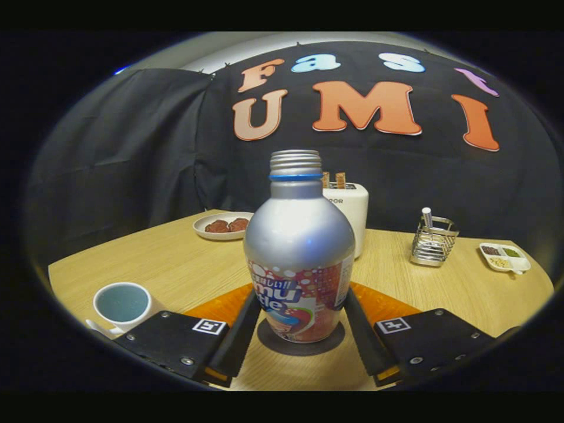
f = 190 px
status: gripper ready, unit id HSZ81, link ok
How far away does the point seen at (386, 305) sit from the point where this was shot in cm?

9.2 cm

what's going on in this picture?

a gripper is at a silver bottle on a wooden table, with a cup, a toaster and some food around it and big letters on a black curtain behind.

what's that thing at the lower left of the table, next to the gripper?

it's a cup that's white outside and bluish inside.

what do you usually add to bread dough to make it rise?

yeast

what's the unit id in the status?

HSZ81

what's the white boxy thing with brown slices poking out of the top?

a toaster with bread in it

